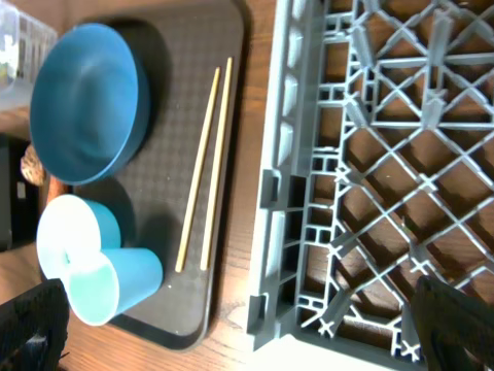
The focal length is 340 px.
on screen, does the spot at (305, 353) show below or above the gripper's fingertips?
Below

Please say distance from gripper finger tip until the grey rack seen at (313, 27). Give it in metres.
0.275 metres

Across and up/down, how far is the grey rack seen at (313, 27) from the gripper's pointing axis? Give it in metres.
0.061 metres right, 0.075 metres up

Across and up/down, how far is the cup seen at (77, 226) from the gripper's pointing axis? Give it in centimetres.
22.5 centimetres left, 16.7 centimetres down

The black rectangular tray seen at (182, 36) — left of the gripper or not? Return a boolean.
True

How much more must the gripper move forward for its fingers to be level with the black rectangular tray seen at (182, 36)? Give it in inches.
14.7 inches

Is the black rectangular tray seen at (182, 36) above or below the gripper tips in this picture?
Above

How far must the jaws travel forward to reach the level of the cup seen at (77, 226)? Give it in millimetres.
312 millimetres

